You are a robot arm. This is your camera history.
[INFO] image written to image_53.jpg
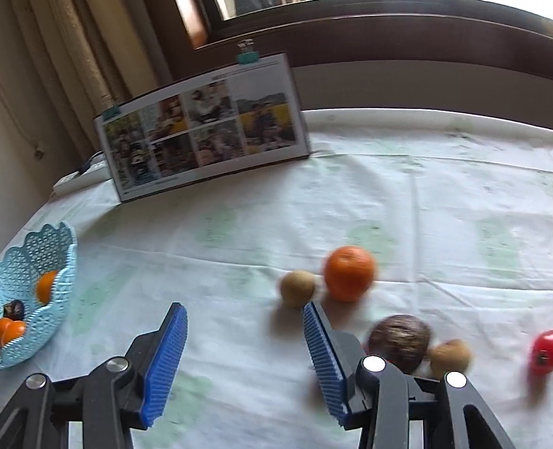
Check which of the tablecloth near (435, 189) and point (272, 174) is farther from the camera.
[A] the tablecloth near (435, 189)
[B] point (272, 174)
B

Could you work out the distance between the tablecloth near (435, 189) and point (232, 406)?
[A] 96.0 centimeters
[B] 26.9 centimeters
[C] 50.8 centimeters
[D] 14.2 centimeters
B

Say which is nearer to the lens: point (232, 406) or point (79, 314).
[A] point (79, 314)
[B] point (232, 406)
B

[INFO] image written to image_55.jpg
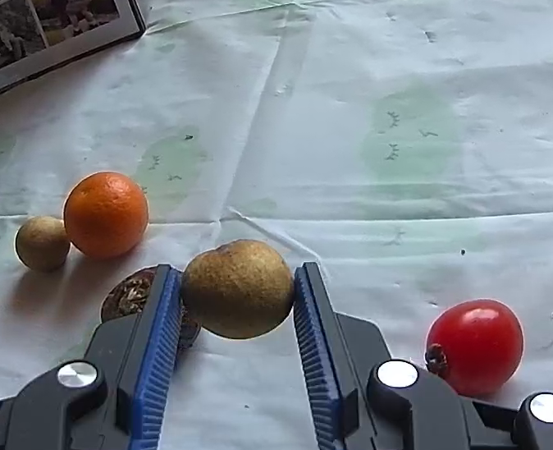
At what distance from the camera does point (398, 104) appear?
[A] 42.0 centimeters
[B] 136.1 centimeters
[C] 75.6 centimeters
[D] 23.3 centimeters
D

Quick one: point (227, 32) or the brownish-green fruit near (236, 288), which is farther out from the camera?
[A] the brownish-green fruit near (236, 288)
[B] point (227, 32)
B

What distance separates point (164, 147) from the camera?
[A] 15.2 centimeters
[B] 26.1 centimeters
B

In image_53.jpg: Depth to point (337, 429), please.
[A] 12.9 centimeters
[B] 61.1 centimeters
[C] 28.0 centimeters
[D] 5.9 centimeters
A

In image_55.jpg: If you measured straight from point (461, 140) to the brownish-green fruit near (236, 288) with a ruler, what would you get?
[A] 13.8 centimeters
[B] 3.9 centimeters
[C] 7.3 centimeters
A

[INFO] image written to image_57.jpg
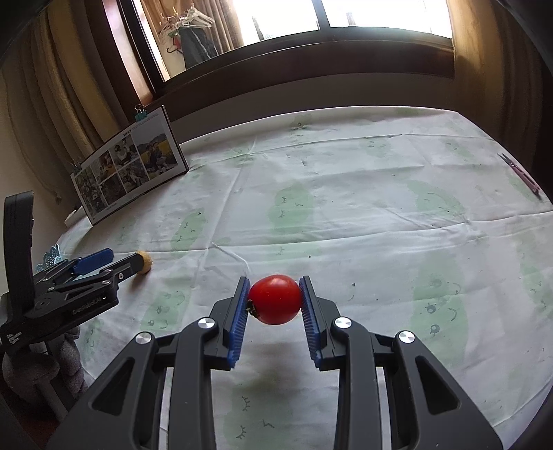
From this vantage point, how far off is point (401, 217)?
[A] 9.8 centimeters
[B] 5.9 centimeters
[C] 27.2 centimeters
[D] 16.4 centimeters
D

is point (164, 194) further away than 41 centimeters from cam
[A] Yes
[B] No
B

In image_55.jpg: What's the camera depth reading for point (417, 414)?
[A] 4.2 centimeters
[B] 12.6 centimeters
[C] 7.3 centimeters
C

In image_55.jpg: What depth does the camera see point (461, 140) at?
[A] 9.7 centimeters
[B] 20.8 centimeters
B

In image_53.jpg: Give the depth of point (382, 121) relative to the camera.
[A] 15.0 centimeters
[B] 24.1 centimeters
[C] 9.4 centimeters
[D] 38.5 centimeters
D

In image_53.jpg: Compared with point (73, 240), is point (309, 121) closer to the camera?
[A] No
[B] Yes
A

